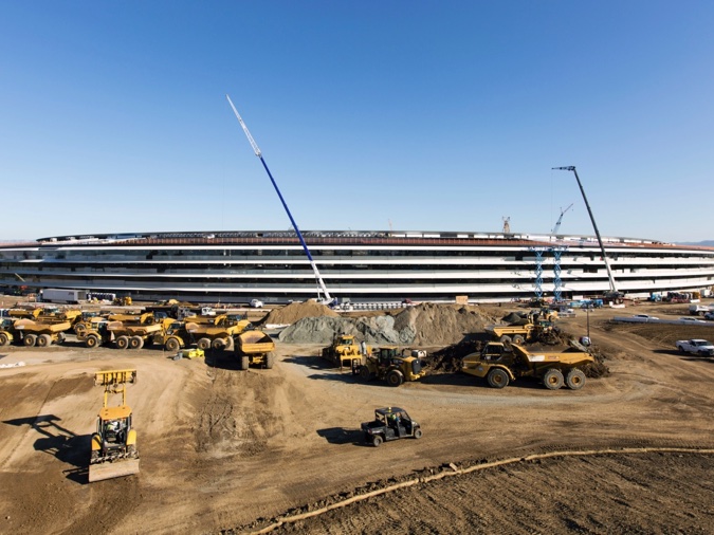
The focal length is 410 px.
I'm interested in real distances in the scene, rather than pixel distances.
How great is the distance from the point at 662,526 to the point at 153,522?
42.2ft

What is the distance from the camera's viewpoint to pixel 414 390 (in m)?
22.4

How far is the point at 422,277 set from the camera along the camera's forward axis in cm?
6989

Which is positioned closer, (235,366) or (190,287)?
(235,366)

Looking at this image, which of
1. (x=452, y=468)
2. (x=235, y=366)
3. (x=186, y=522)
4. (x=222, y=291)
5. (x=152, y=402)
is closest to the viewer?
(x=186, y=522)

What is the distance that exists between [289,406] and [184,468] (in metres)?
7.11

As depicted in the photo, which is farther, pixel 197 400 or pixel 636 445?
pixel 197 400

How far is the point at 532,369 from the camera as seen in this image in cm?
2245

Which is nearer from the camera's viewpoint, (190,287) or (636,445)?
(636,445)

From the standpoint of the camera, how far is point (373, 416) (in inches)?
728

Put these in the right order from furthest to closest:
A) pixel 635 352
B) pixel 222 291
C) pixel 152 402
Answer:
pixel 222 291
pixel 635 352
pixel 152 402

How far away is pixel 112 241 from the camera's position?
75081 millimetres

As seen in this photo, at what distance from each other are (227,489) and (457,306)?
35419 millimetres

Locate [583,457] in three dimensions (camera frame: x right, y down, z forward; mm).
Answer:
(7888, 6631, 14281)

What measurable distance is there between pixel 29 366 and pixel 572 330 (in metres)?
48.4

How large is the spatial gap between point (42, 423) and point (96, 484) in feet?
21.7

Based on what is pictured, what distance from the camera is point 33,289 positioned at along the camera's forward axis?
79515 mm

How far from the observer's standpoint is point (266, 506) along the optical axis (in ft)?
36.9

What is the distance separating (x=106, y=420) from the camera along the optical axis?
40.5ft

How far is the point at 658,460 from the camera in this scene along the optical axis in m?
14.0

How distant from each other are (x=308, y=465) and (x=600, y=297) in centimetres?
7757

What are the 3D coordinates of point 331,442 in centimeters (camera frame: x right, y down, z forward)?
(-98, 675, 1570)

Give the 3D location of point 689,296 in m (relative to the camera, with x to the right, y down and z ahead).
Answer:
(60.18, 5.34, 74.40)
